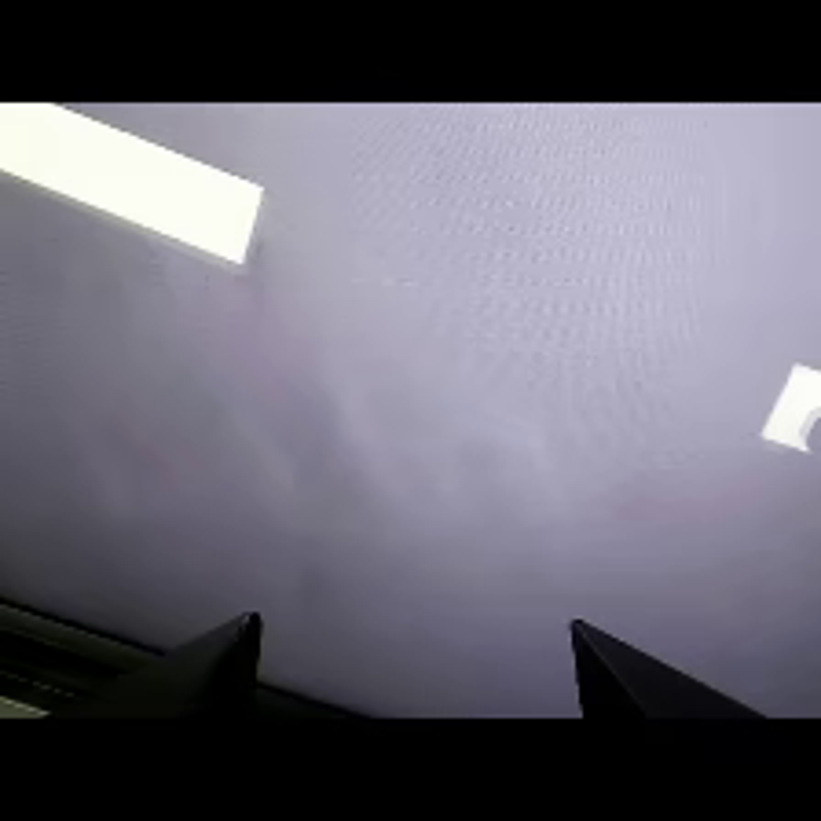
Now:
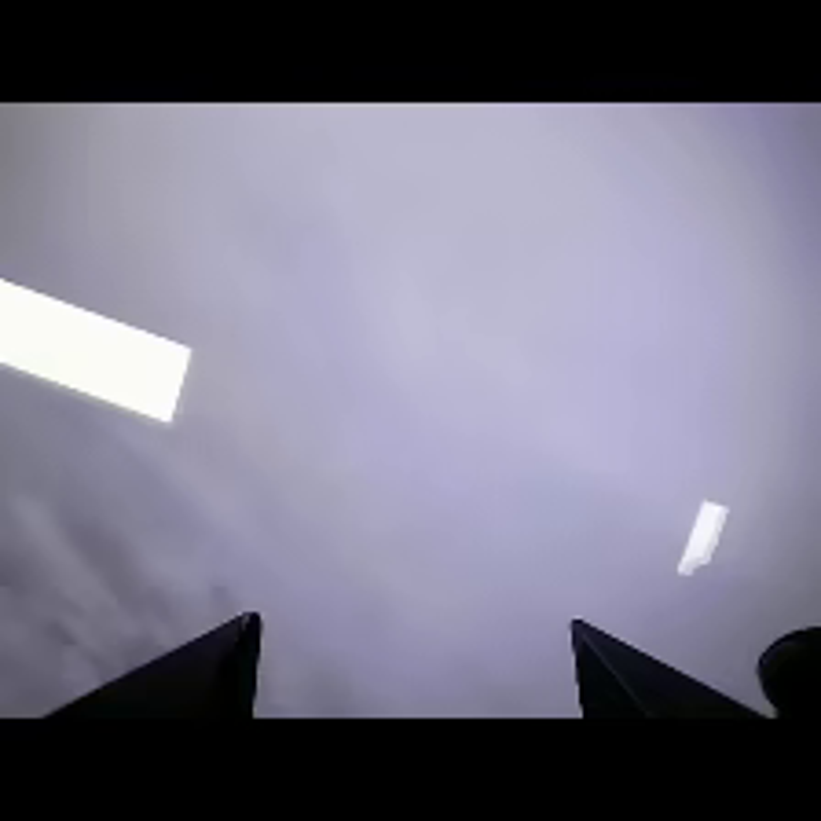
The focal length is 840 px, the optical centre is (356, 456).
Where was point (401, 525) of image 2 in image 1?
[486, 380]
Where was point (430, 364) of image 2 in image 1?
[530, 200]
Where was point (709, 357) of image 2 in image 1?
out of view
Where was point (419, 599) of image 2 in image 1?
[501, 459]
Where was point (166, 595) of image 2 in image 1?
[237, 444]
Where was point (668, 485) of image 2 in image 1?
[789, 345]
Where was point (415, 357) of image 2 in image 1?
[514, 191]
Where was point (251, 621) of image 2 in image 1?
on the gripper
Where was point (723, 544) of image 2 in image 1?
out of view
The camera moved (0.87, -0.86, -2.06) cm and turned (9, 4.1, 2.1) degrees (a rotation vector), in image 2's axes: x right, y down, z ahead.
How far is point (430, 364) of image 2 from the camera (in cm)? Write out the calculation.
Same point in image 1: (530, 200)
Lens distortion: small
With the camera's turn undone = (530, 200) rotated by (-9, -4.1, -2.1) degrees = (456, 336)
Disparity in y = 336 - 364 = -28 px
Pixels from centre = 336 - 456 = -120 px
Depth = (focal length * move down - pixels from centre * move ahead) / disparity = (840 * (-0.86) - (-120) * (-2.06)) / (-28) = (-722.4 - 247.2) / (-28) = -969.6 / (-28) = 34.6 cm
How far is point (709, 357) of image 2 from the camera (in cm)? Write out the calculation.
Same point in image 1: out of view, so can't triangulate
Depth by eye ≈ 34.2 cm
